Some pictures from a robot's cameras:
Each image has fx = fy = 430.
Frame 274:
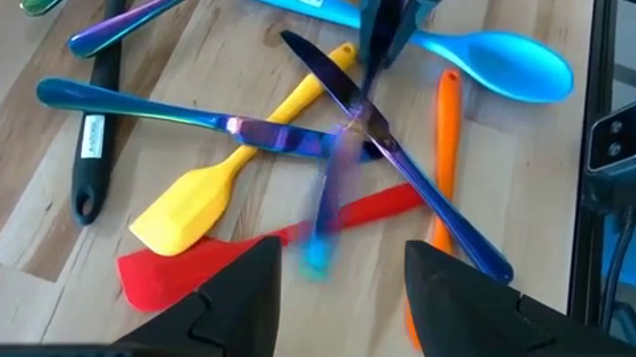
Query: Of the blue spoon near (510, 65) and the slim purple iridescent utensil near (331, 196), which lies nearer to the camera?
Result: slim purple iridescent utensil
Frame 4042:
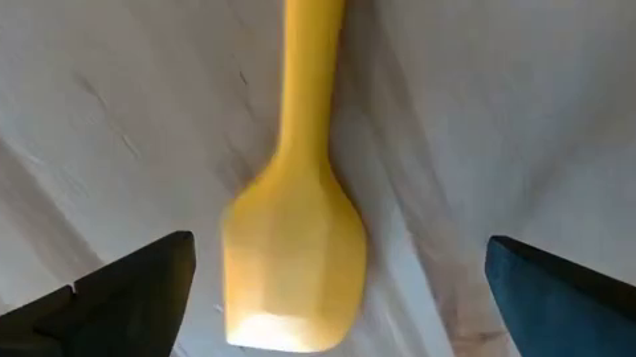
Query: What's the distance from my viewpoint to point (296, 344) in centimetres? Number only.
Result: 12.8
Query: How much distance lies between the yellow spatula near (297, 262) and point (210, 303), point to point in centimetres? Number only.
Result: 3.9
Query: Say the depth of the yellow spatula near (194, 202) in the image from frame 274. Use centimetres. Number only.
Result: 26.9
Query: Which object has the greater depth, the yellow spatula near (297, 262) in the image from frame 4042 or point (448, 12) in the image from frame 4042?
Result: yellow spatula near (297, 262) in the image from frame 4042
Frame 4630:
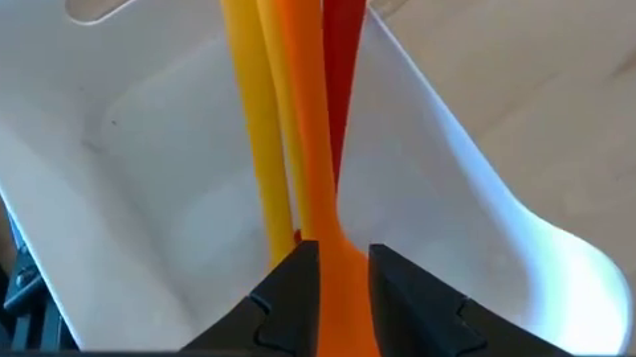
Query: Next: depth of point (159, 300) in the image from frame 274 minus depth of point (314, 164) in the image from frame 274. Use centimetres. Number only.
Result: -5.0
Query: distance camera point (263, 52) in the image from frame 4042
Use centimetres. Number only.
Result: 9.3
